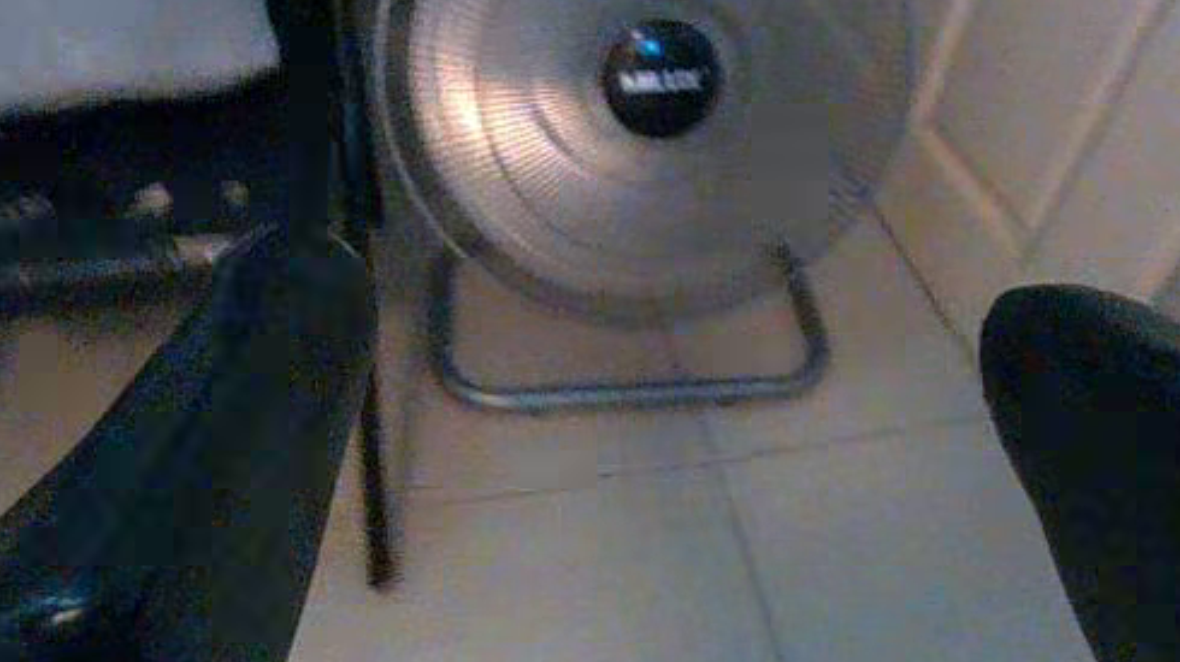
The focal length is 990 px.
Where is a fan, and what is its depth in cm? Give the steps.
Pixel: (641, 49)
Opposite edges: (379, 102), (911, 77)
Size in pixels = √((911 − 379)² + (102 − 77)²) = 533 px
Actual size ≈ 42.9 cm
Depth = focal length × actual size ÷ size in pixels = 990 × 42.9 ÷ 533 = 79.7 cm
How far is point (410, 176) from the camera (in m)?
0.791
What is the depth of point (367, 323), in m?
0.102
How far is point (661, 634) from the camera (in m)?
0.789
